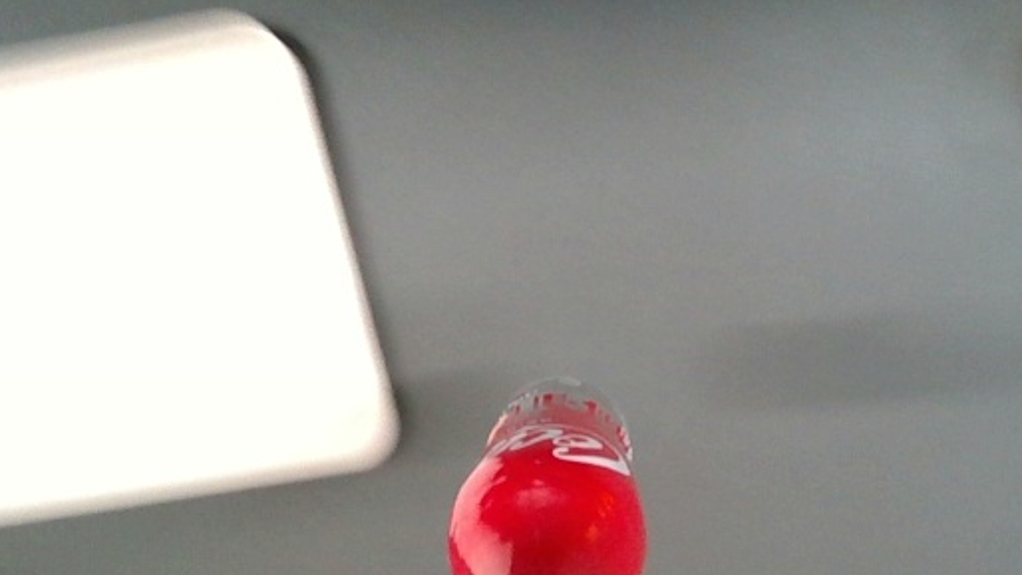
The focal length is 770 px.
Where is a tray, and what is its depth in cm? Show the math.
Pixel: (227, 311)
Edge pixels: (94, 35), (166, 501)
Size in pixels = sqrt((166 - 94)^2 + (501 - 35)^2) = 472 px
Actual size: about 28.1 cm
Depth = focal length * actual size / size in pixels = 770 * 28.1 / 472 = 45.8 cm
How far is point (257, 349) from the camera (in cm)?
46.9
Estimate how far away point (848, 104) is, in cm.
42.4
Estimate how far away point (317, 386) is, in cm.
47.6
